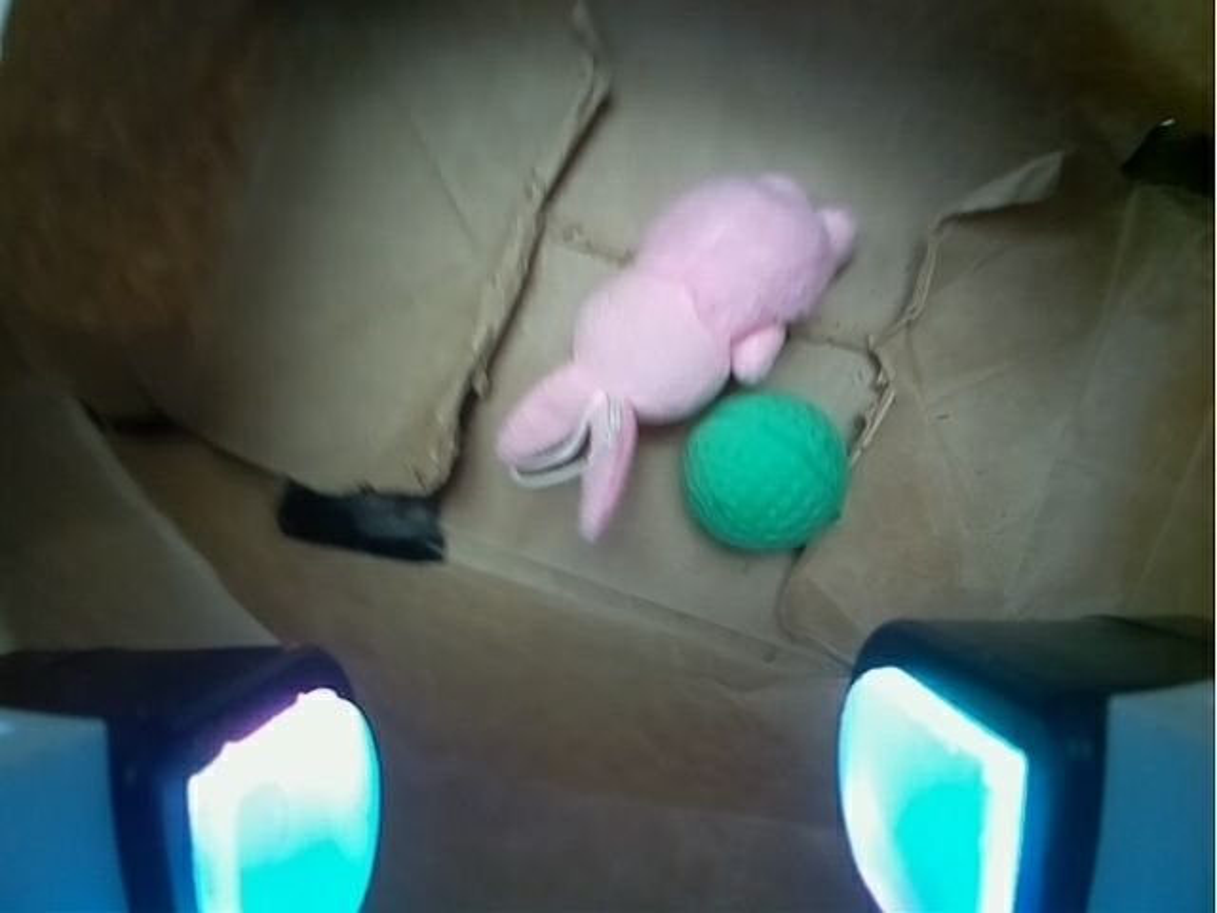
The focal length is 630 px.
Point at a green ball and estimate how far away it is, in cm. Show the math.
Pixel: (765, 472)
Edges: (681, 472), (849, 472)
Size in the image = 849 − 681 = 168 px
True size ≈ 3.8 cm
Distance = focal length × true size ÷ size in the image = 630 × 3.8 ÷ 168 = 14.2 cm
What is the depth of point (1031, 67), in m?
0.148
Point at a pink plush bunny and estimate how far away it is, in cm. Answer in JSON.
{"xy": [676, 328], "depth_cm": 13.7}
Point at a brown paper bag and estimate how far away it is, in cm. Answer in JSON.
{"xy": [343, 248], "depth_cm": 17.8}
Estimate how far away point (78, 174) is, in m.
0.145
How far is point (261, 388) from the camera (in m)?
0.180
